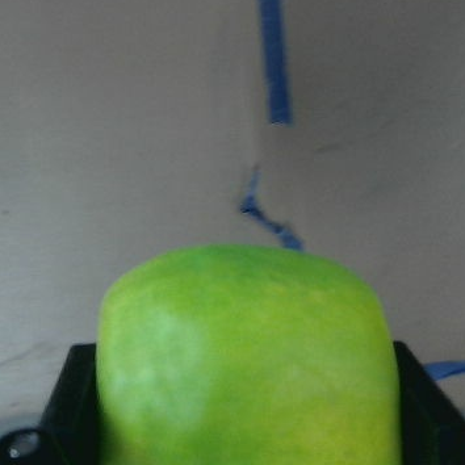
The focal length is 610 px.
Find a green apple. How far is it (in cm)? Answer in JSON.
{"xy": [244, 354], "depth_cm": 13.1}
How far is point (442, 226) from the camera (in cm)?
28.7
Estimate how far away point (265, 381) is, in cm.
12.8
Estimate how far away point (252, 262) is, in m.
0.150
